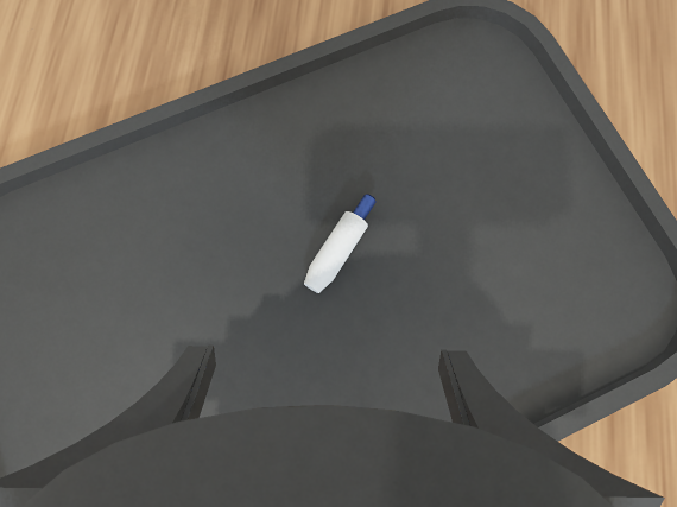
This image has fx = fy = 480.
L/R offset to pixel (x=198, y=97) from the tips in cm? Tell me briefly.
Something like 5.5cm left.

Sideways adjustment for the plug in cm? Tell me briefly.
Should be 0.3cm right.

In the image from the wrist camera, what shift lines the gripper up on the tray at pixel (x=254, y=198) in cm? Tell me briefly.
Move the gripper 3.1cm left and 0.2cm up.

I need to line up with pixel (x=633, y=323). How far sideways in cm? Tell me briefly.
I'd say 11.5cm right.

